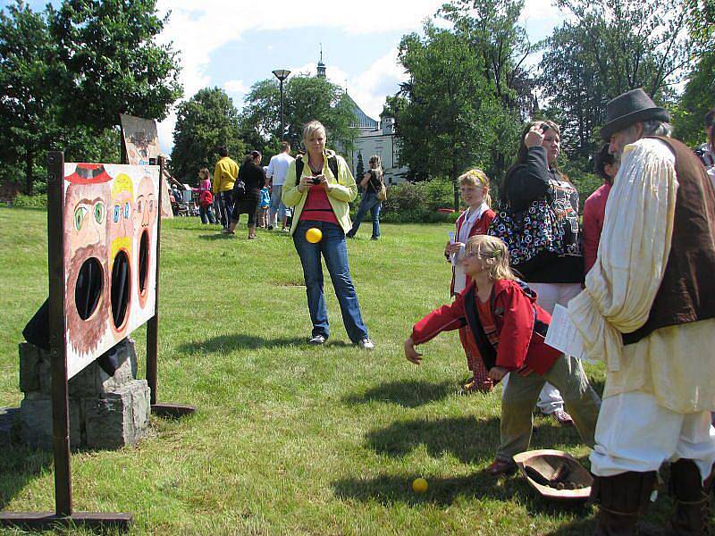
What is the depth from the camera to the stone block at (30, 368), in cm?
385.7
